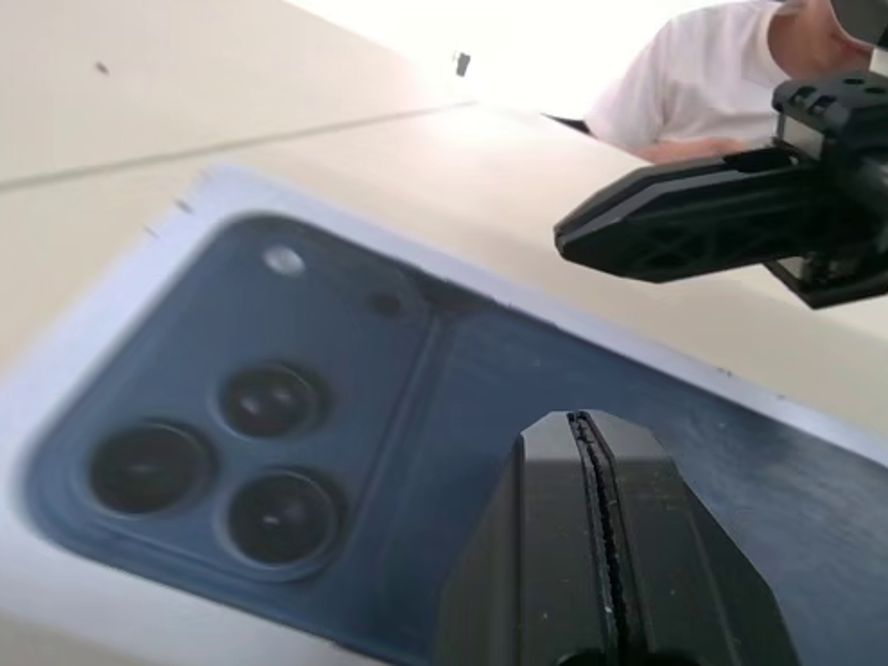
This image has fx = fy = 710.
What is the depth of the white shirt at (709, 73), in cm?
96.3
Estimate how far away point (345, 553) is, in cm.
10.1
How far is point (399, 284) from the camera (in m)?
0.15
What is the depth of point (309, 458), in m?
0.11
